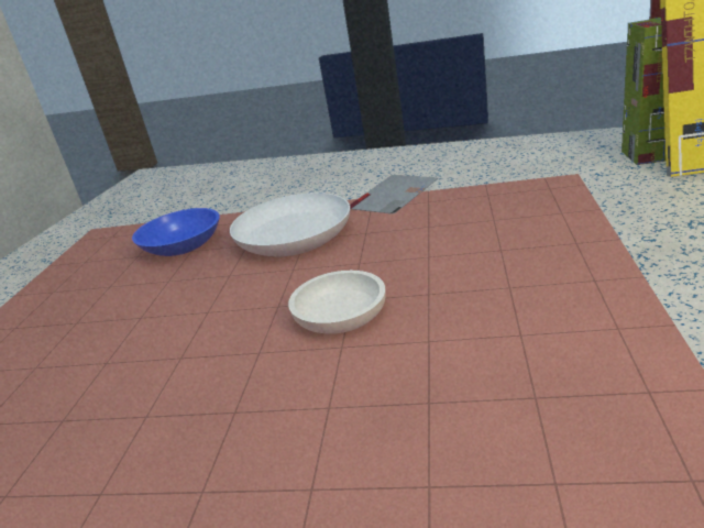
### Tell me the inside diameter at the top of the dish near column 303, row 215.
roughly 4.0 inches

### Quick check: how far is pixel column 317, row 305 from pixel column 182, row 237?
roughly 8.1 inches

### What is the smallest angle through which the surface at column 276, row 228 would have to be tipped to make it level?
roughly 0°

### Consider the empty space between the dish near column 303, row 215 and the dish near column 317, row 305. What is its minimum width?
roughly 2.2 inches

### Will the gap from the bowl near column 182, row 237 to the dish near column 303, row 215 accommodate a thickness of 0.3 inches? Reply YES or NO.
YES

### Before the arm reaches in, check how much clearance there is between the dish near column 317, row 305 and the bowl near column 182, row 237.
roughly 5.5 inches

